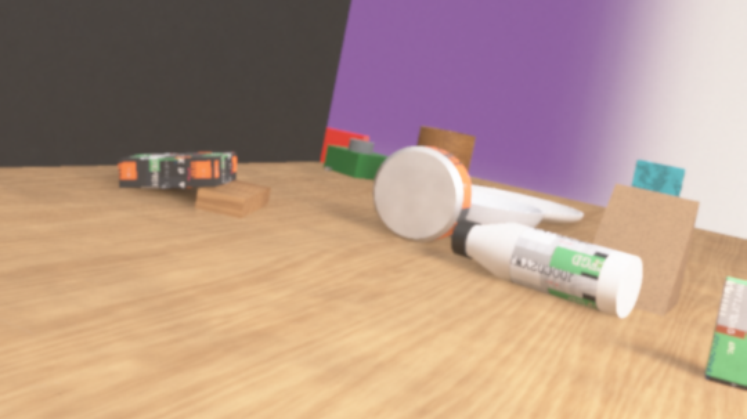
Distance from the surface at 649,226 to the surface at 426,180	186 mm
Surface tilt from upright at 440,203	0 degrees
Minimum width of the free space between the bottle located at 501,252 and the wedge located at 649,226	26 mm
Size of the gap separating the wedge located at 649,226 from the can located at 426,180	110 mm
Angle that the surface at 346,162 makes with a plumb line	0 degrees
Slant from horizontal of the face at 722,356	90 degrees
